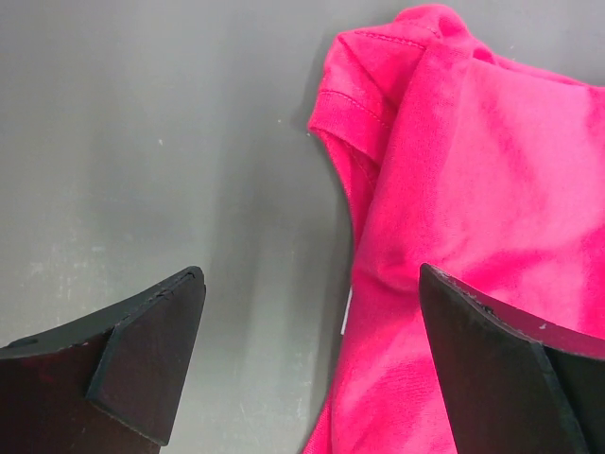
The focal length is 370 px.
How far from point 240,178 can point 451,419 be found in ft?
0.402

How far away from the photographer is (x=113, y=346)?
8.2 centimetres

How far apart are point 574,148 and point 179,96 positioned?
18.2 centimetres

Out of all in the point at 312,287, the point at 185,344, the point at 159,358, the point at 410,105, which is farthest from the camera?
the point at 312,287

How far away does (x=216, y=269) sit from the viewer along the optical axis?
0.166 m

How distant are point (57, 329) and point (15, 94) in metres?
0.115

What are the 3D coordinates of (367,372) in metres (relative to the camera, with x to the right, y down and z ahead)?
(0.026, 0.064, 0.163)

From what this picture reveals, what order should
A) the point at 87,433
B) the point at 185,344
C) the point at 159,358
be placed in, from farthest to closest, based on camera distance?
the point at 185,344 > the point at 159,358 > the point at 87,433

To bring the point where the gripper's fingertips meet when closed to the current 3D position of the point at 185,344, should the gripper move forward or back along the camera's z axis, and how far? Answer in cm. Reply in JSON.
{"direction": "back", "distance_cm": 2.2}

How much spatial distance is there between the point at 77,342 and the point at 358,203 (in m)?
0.125

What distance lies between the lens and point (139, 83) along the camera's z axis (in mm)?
155

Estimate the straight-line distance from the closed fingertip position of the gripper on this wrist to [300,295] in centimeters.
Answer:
2.8

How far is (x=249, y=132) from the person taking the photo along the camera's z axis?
0.542ft

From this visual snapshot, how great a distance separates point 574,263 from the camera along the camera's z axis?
0.573ft

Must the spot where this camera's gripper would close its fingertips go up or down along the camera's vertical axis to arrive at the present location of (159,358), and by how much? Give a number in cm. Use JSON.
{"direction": "down", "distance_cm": 1.9}

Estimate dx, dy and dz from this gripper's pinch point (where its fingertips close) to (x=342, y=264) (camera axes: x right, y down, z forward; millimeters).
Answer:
(16, -2, 28)

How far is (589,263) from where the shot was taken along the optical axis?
176mm

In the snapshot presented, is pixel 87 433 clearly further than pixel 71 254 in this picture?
No

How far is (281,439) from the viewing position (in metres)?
0.176

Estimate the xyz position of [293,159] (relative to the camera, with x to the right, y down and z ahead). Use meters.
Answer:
(-0.006, -0.031, 0.170)

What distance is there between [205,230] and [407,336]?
0.100 meters

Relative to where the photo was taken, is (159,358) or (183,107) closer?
(159,358)

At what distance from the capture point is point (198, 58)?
0.159 meters

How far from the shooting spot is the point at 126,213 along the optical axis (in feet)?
0.517

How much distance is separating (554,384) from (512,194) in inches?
4.73

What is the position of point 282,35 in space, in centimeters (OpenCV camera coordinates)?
(-1.1, -8.7, 16.5)

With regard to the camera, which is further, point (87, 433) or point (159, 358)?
point (159, 358)
